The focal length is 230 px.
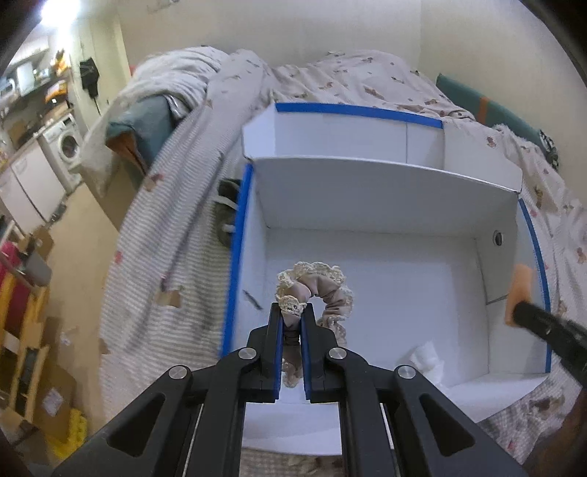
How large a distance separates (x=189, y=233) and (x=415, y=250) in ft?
1.117

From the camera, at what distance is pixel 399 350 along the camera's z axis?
0.739 ft

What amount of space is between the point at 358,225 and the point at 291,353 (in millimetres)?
207

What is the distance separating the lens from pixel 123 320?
0.845ft

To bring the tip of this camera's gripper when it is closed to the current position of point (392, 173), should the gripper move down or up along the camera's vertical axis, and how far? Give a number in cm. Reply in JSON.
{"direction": "up", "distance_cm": 10.7}

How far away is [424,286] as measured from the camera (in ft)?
0.840

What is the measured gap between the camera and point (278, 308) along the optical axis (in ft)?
0.356

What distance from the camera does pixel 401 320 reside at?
0.790 ft

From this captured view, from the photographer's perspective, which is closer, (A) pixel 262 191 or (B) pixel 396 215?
(A) pixel 262 191

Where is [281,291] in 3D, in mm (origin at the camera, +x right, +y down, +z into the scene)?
(-4, 20, 110)

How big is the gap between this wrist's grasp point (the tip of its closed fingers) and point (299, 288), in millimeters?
25

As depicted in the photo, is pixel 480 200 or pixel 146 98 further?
pixel 146 98

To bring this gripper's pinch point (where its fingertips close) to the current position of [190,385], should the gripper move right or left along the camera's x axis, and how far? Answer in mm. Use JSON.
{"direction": "left", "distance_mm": 35}

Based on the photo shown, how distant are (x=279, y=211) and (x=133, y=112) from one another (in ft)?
1.244

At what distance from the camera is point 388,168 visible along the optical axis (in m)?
0.185

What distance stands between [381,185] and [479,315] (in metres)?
0.241

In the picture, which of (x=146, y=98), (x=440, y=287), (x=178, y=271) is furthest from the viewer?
(x=146, y=98)

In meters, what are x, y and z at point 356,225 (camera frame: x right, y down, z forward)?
(0.082, -0.031, 0.277)

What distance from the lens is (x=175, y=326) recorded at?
0.837ft

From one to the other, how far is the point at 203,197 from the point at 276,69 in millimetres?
1066

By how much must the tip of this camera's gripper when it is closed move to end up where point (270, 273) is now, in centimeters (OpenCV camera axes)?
(-2.5, -0.6, 14.5)

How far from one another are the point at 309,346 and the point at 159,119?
0.537 meters

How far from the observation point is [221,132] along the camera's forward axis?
45.8 cm

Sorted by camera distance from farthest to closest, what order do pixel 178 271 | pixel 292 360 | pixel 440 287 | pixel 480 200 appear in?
pixel 178 271, pixel 440 287, pixel 480 200, pixel 292 360

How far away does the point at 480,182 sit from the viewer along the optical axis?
0.175 meters

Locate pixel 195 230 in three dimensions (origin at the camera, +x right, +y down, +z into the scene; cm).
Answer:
(-15.5, -3.2, 34.4)
